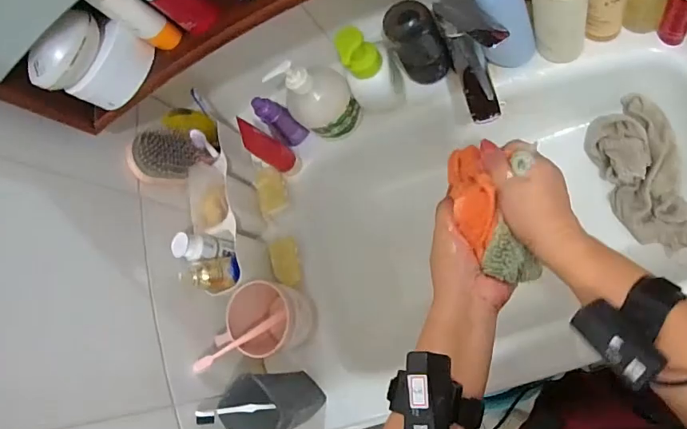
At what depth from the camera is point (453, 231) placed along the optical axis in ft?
1.388

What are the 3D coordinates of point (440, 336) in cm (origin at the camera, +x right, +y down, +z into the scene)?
(7.9, 9.9, 38.7)

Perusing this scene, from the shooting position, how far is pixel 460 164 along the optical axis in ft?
1.475

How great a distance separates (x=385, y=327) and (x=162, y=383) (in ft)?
1.017

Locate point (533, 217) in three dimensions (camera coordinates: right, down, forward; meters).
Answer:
(0.154, 0.000, 0.385)

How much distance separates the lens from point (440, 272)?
41.7 cm

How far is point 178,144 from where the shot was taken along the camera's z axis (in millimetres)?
606

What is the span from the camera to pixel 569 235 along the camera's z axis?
1.209 feet

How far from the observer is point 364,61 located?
0.601m

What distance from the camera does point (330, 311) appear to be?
683 millimetres

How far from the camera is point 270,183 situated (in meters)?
0.703

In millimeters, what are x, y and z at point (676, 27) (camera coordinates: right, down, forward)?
(411, -282, 521)

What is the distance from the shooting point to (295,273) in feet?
2.174
